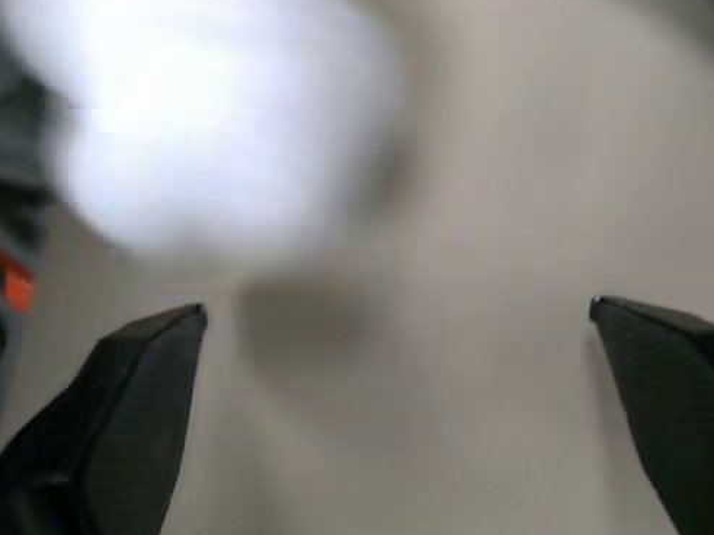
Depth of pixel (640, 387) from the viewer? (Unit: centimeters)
9.2 cm
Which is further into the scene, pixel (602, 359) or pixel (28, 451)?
pixel (602, 359)
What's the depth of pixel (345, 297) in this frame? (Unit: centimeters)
10.7 cm
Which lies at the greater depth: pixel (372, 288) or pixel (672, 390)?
pixel (372, 288)
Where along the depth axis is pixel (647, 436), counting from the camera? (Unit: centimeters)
9.0 cm
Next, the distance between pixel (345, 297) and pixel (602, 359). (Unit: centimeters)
4.6 cm
